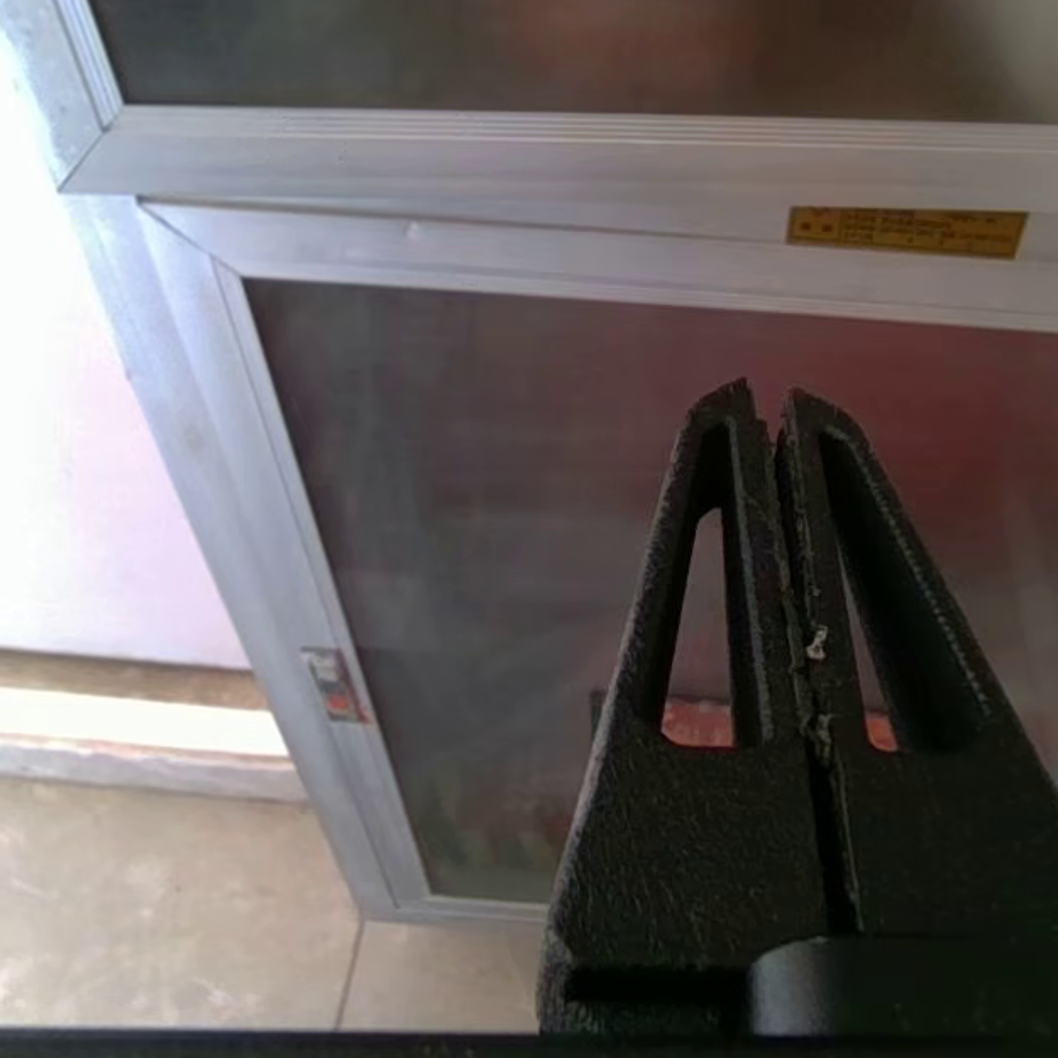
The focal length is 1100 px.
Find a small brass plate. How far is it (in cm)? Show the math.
Location: (908, 232)
Endpoints: (786, 230), (1023, 235)
Size in pixels = sqrt((1023 - 786)^2 + (235 - 230)^2) = 237 px
Actual size ≈ 8.9 cm
Distance from the camera = focal length * actual size / size in pixels = 1100 * 8.9 / 237 = 41.3 cm
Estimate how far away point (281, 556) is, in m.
0.608
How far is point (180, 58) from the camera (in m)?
0.388
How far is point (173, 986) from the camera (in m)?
1.106
